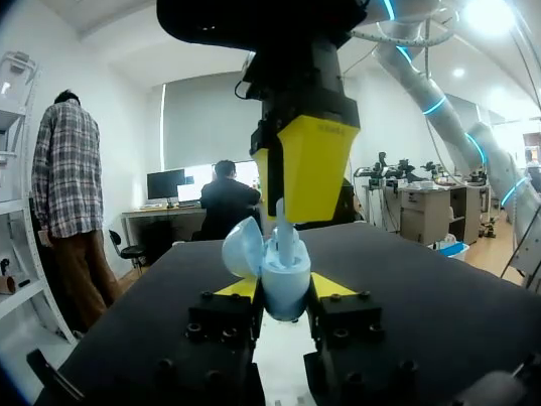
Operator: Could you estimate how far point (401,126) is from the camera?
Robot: Approximately 262 cm.
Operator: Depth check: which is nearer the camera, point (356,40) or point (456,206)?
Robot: I'd say point (456,206).
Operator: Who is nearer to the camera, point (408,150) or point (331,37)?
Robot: Should be point (331,37).
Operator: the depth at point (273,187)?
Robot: Its depth is about 11 cm.
